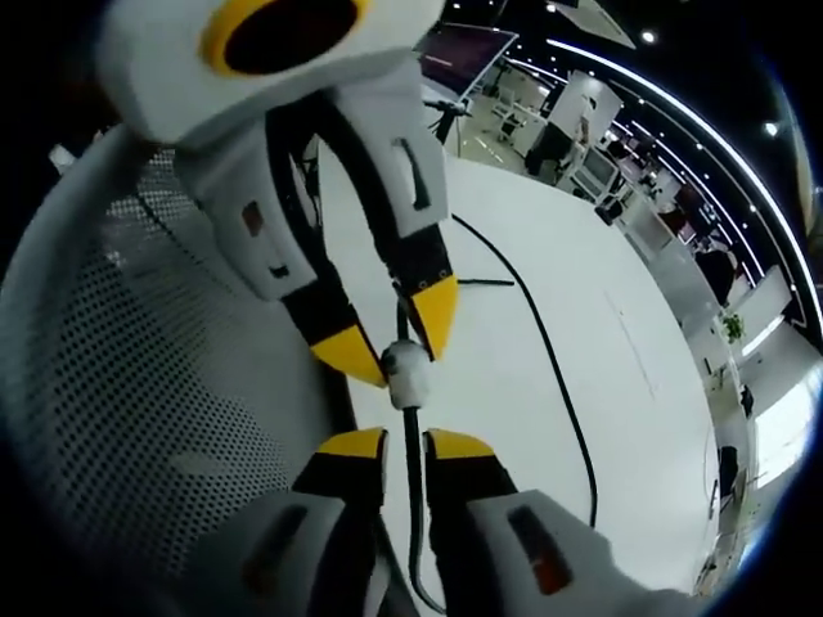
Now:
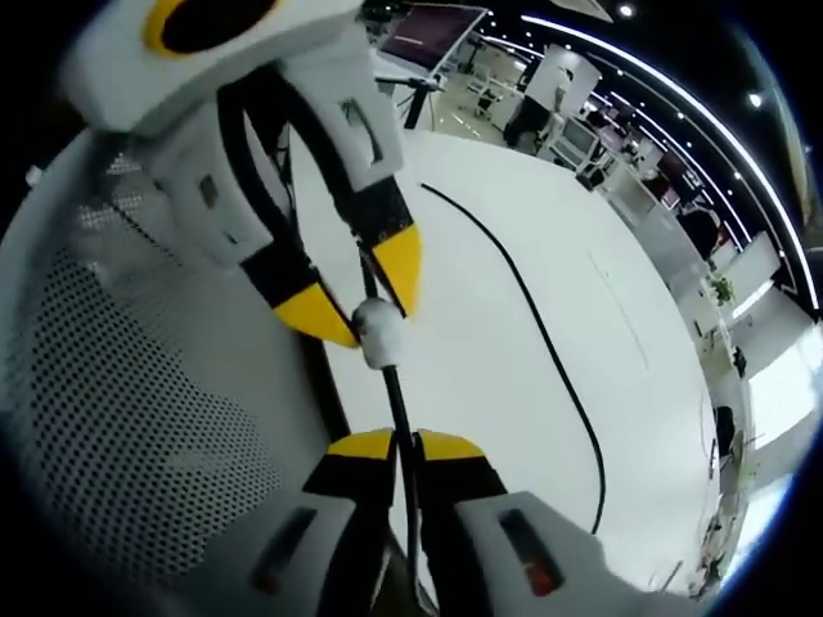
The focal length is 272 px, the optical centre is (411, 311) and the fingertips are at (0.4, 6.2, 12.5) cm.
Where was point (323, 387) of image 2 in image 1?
[339, 408]
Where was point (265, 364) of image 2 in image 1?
[282, 377]
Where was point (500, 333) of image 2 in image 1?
[516, 370]
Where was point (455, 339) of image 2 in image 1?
[473, 375]
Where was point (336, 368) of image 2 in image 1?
[354, 392]
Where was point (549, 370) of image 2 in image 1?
[559, 408]
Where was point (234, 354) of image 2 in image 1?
[251, 363]
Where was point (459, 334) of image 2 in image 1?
[478, 370]
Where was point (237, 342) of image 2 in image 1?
[255, 352]
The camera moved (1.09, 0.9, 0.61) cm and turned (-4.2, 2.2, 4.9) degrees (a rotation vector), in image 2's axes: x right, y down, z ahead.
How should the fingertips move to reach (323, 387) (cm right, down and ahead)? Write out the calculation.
In image 1: (339, 408)
Lens distortion: too large to triangulate
Depth by eye ≈ 23.0 cm
Right of the camera ≈ -7.9 cm
Down from the camera ≈ 6.8 cm
From the fingertips = (right, down, depth) − fingertips = (-7.9, 6.8, 23.0) − (0.4, 6.2, 12.5) = (-8.3, 0.6, 10.5) cm
Between the fingers? no
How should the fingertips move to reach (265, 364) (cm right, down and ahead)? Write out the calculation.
In image 1: (282, 377)
Lens distortion: too large to triangulate
Depth by eye ≈ 21.8 cm
Right of the camera ≈ -13.2 cm
Down from the camera ≈ 4.8 cm
From the fingertips = (right, down, depth) − fingertips = (-13.2, 4.8, 21.8) − (0.4, 6.2, 12.5) = (-13.6, -1.4, 9.3) cm
Between the fingers? no
